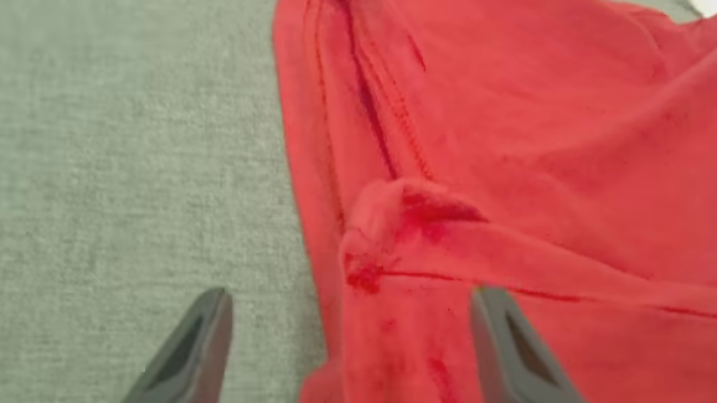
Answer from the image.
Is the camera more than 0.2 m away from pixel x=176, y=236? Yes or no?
no
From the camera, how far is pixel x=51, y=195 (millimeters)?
154 mm
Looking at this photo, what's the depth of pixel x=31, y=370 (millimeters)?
124 mm
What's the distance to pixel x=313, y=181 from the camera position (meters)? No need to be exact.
0.18 m
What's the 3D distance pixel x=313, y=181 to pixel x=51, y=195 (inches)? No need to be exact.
3 in
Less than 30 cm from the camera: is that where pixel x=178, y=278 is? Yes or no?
yes
